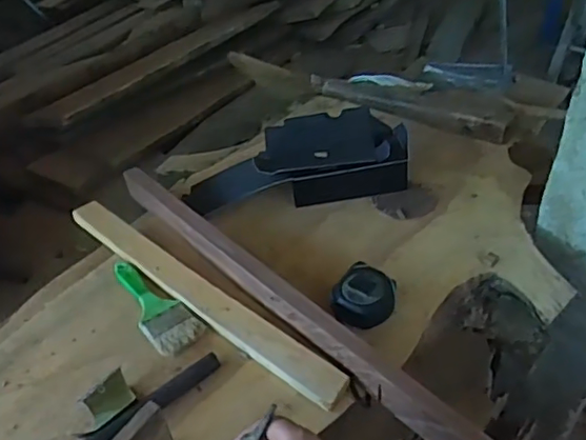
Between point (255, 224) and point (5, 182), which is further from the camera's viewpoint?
point (5, 182)

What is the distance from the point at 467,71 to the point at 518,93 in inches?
6.05

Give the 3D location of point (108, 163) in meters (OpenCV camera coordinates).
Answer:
(-0.478, -0.146, 1.594)

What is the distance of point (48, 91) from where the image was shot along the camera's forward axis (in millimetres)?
1782

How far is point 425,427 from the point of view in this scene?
0.616m

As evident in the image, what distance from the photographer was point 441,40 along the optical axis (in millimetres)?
2250

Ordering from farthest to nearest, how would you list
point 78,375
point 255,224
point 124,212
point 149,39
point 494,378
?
1. point 149,39
2. point 124,212
3. point 494,378
4. point 255,224
5. point 78,375

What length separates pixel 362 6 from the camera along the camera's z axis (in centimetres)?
222.3

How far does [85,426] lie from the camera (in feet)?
2.263

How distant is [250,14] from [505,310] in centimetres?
159.9

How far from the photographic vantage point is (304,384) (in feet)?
2.280

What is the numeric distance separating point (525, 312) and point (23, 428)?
0.620 m

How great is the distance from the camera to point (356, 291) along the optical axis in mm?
751

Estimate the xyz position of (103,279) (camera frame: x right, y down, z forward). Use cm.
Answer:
(-26.9, 8.4, 87.1)

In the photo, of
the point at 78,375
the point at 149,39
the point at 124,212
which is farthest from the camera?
the point at 149,39

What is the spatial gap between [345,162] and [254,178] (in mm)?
140

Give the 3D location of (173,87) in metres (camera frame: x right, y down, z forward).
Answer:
(-0.357, -0.393, 1.824)

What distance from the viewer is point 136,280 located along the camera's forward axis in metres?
0.849

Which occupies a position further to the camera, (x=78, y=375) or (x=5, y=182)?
(x=5, y=182)

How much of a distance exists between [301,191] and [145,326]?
30.1 centimetres

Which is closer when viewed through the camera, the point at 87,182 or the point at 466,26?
the point at 87,182

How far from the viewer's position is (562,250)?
2.872ft

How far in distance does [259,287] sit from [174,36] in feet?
5.081
